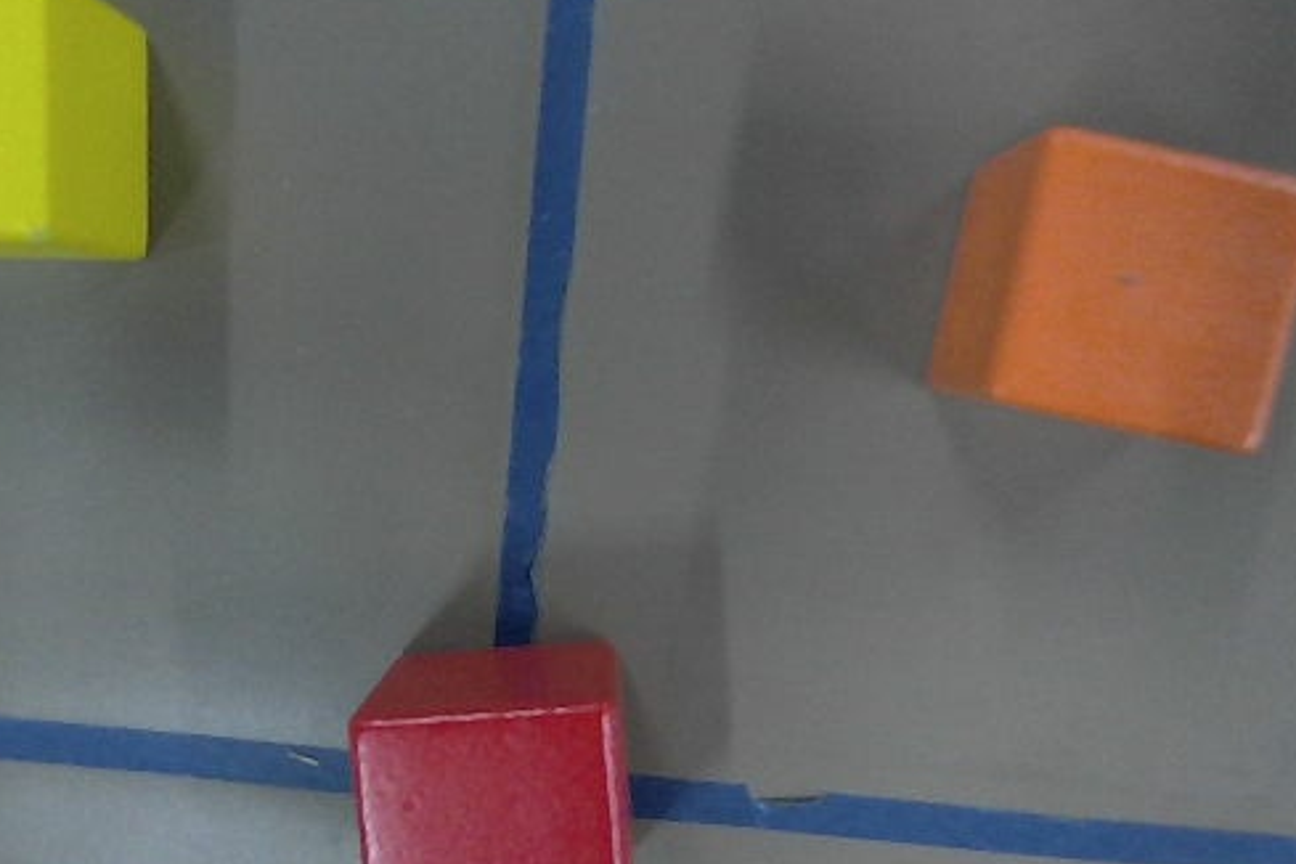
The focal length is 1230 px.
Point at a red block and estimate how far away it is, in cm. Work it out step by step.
Position in the image: (491, 772)
Edges: (362, 818), (626, 798)
Size in pixels = √((626 − 362)² + (818 − 798)²) = 265 px
Real size ≈ 4.8 cm
Depth = focal length × real size / size in pixels = 1230 × 4.8 / 265 = 22.3 cm
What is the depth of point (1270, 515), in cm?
26.5
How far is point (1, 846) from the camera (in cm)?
27.5
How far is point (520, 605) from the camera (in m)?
0.269
